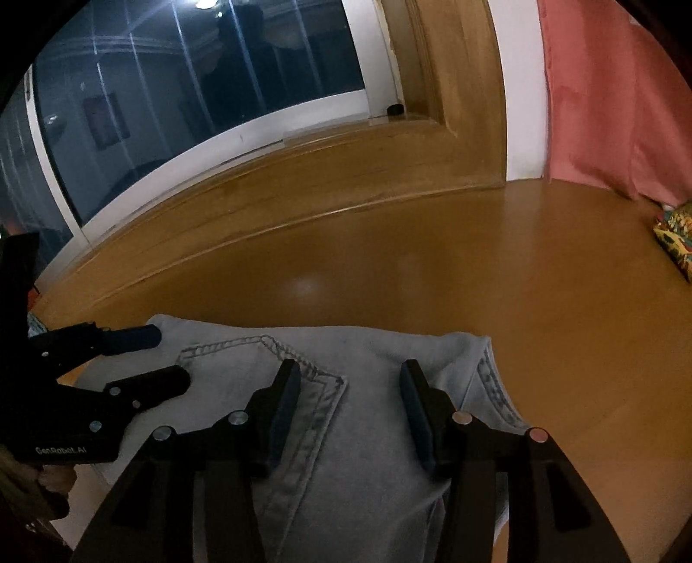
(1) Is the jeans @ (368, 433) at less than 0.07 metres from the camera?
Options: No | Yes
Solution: No
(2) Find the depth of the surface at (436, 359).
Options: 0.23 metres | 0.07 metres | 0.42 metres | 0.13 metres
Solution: 0.13 metres
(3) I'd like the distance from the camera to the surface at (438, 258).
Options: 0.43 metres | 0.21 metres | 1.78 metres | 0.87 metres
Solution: 0.21 metres
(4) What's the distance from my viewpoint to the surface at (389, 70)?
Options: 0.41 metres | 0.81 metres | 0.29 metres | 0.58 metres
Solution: 0.29 metres
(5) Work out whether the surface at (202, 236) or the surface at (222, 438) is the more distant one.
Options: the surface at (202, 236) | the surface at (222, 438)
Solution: the surface at (202, 236)
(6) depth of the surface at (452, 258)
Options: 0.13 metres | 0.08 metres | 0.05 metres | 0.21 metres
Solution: 0.21 metres
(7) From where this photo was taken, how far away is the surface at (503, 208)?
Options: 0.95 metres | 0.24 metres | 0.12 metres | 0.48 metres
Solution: 0.24 metres
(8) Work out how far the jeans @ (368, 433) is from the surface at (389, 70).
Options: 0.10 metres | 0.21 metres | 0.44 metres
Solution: 0.44 metres
